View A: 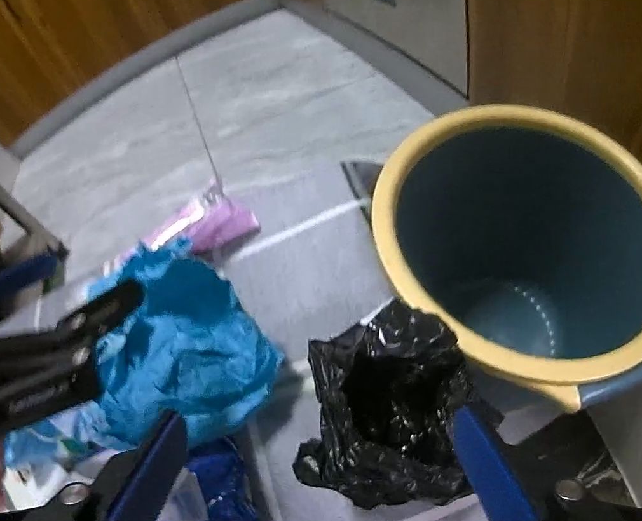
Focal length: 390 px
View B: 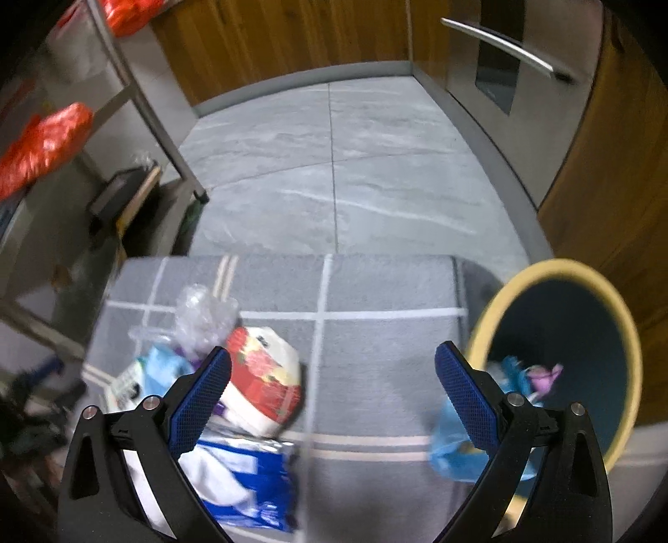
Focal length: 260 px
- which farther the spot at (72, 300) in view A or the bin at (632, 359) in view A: The spot at (72, 300) in view A.
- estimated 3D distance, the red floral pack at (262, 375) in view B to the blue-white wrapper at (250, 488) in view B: 107 mm.
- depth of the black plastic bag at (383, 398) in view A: 189 mm.
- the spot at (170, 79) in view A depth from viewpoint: 1151 mm.
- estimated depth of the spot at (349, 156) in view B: 711 mm.
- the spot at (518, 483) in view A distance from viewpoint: 65 mm.
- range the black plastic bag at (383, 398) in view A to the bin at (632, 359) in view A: 160 mm.
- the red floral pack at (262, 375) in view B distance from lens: 201 mm.
